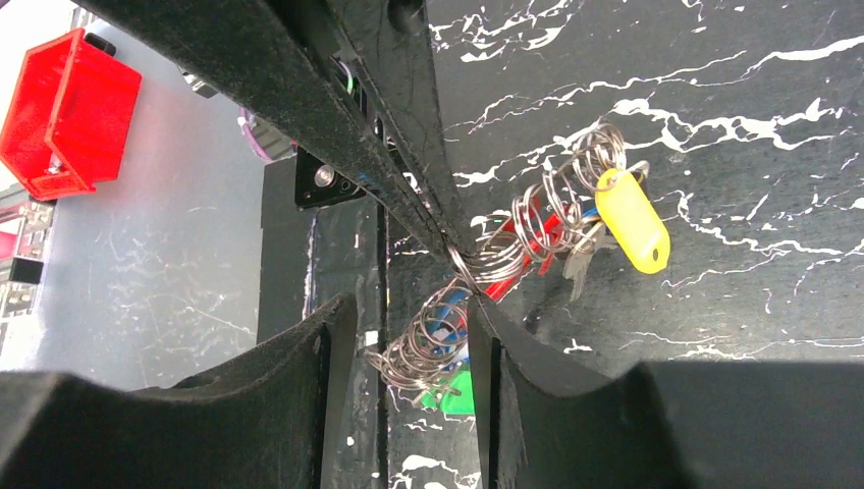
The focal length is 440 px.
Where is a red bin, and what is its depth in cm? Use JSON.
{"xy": [66, 112], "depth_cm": 48.1}
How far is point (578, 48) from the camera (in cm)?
31.4
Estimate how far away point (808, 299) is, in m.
0.225
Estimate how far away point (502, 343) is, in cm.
9.4
